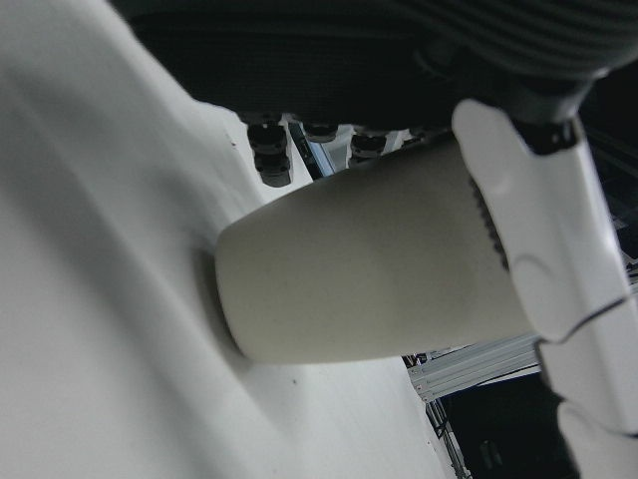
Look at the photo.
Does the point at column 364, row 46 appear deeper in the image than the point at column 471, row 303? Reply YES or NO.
NO.
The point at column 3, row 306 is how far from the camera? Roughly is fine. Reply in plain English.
It's about 0.08 m away.
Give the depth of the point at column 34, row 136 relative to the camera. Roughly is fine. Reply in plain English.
It's 0.11 m away.
